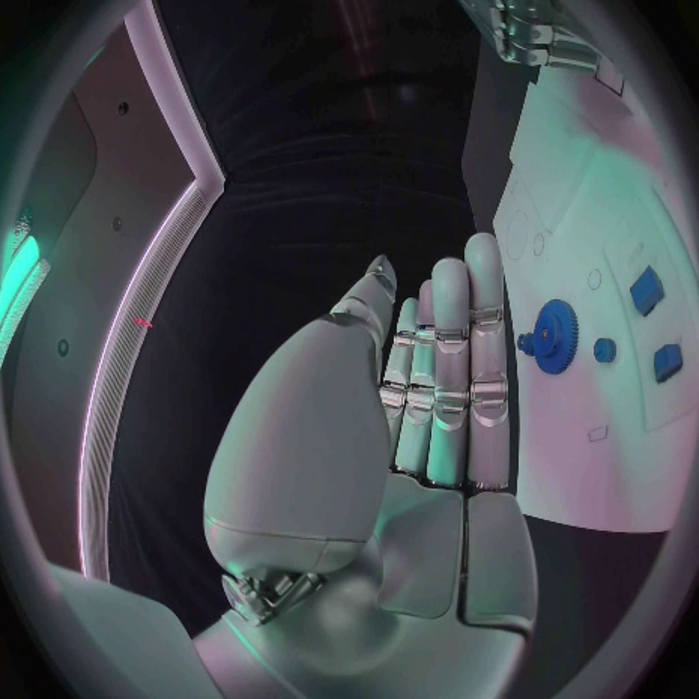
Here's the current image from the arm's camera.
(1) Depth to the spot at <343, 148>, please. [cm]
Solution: 100.5 centimeters
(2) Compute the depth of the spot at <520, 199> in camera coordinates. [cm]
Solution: 19.7 centimeters
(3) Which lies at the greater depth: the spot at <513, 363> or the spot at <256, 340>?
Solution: The spot at <256, 340>
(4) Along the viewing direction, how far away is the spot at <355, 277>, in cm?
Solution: 74.1 centimeters
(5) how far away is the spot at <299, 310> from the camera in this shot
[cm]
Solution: 75.1 centimeters
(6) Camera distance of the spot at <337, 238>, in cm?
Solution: 82.3 centimeters
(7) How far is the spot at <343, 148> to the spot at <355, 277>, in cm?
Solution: 80.8 centimeters
